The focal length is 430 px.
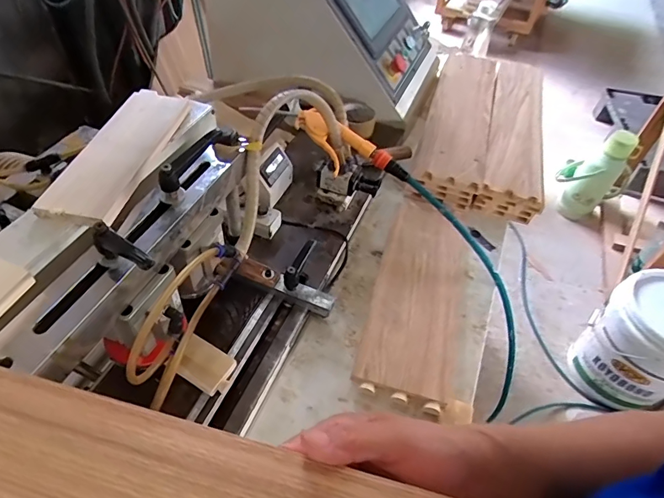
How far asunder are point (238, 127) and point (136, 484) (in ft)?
2.718

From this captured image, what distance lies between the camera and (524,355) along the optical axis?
170.1 cm

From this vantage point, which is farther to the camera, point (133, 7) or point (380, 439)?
point (133, 7)

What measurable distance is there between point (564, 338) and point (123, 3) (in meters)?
2.016

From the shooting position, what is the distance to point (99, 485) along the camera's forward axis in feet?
0.716

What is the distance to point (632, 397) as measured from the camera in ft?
4.909

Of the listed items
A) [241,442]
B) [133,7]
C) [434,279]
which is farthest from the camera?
[133,7]

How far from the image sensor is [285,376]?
57.0 cm

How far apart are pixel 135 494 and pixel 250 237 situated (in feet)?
1.263

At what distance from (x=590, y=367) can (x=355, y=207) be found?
1.242 meters

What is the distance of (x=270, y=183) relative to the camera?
72.0cm

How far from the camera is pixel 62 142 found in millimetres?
653

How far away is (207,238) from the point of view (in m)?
0.513

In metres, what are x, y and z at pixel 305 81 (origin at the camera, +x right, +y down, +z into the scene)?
(-0.048, -0.291, 0.750)

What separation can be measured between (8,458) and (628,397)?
5.771 ft

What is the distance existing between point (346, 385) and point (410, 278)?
0.200 metres

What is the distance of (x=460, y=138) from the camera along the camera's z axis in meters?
0.886

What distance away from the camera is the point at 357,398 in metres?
0.568

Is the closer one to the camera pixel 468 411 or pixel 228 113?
pixel 468 411

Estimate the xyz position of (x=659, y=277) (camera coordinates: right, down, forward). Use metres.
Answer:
(1.070, 0.095, 1.519)

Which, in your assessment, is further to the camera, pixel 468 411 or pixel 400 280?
pixel 400 280

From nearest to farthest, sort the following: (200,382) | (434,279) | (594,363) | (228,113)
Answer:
(200,382)
(434,279)
(228,113)
(594,363)

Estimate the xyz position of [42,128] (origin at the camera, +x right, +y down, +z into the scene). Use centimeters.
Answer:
(-121.5, -50.4, 170.5)
